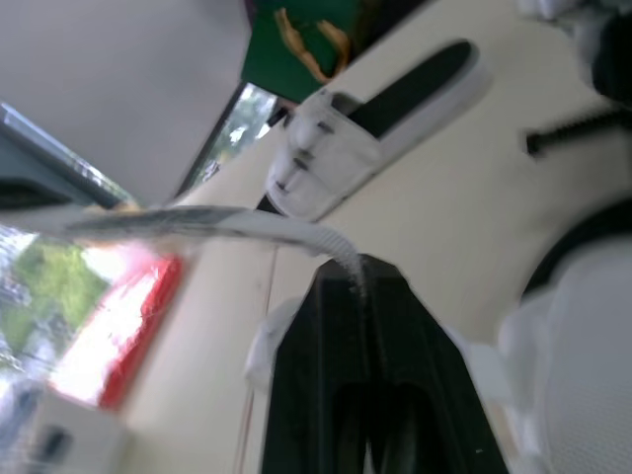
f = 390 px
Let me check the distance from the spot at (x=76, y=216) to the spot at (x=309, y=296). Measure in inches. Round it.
3

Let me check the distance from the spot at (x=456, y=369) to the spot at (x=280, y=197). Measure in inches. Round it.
10

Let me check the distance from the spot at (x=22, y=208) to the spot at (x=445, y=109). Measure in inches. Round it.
10

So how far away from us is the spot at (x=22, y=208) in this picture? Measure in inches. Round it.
5

